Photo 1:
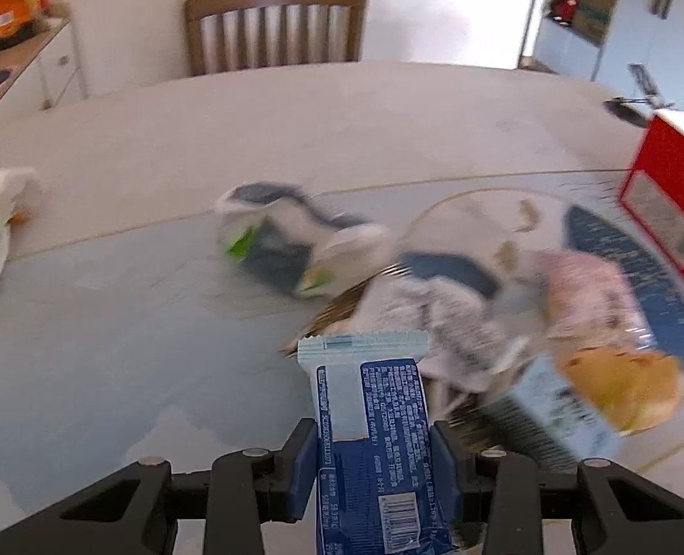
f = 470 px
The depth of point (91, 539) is 2.4 inches.
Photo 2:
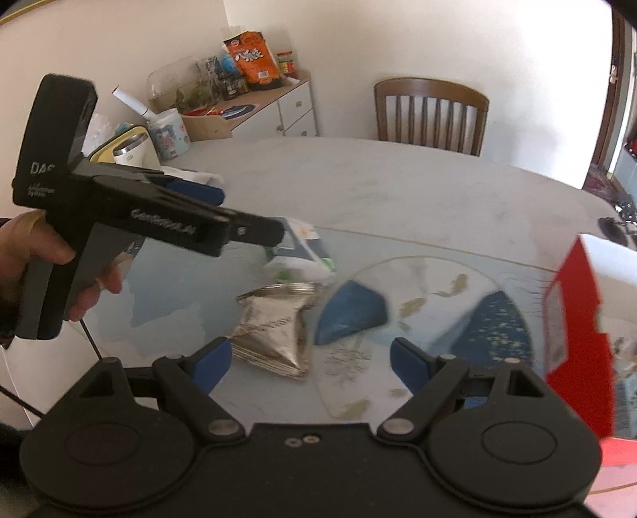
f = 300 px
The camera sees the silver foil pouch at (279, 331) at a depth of 11.1 inches.
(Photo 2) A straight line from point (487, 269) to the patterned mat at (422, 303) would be 4.3 inches long.
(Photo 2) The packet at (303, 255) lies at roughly 12.6 inches from the camera.
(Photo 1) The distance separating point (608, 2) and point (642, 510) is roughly 117.1 inches.
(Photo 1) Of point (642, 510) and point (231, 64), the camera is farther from point (231, 64).
